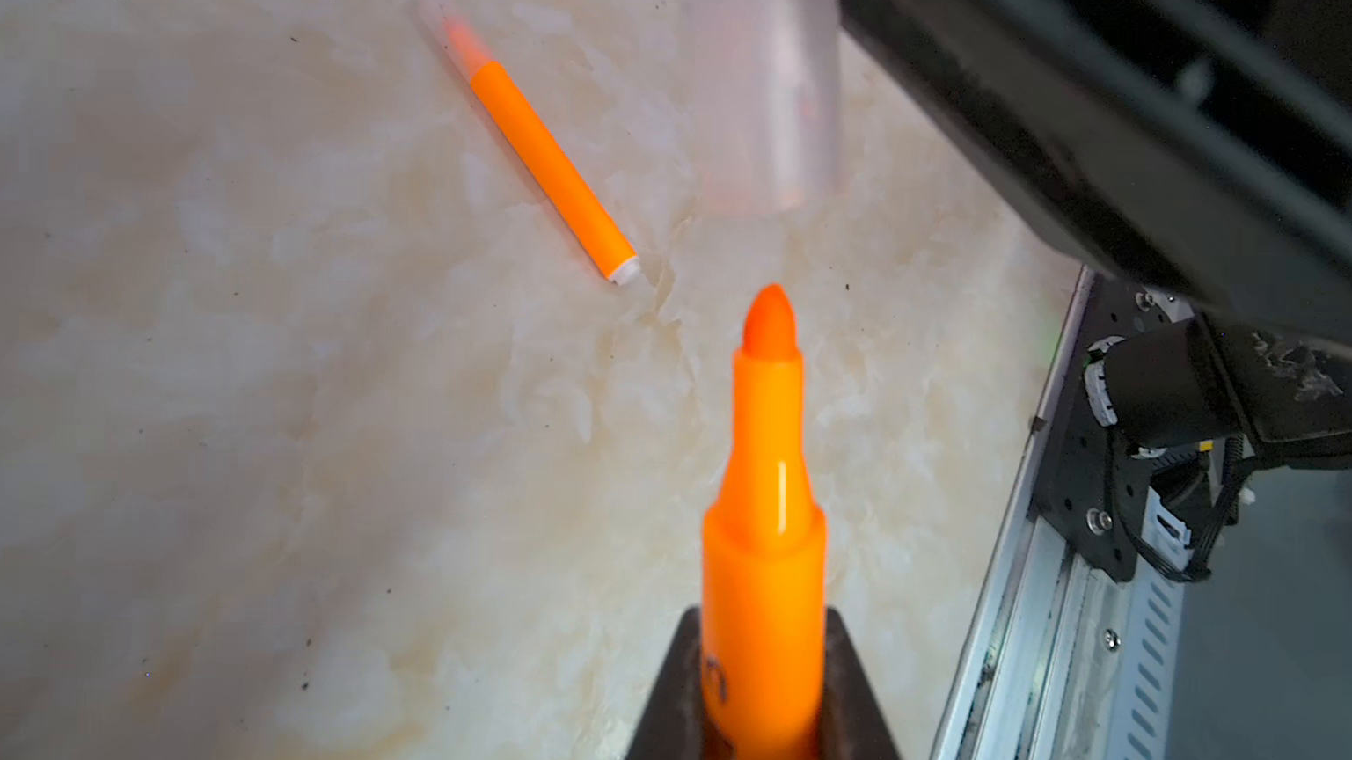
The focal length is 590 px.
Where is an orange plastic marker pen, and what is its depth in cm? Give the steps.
Position in the image: (782, 622)
Opposite edges: (703, 558), (824, 559)
Span in the image = √((824 − 703)² + (559 − 558)²) = 121 px
Actual span ≈ 1.4 cm
Depth = focal length × actual span / span in the image = 590 × 1.4 / 121 = 6.8 cm
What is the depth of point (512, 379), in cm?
21.7
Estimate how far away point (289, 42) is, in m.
0.219
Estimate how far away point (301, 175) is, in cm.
20.6
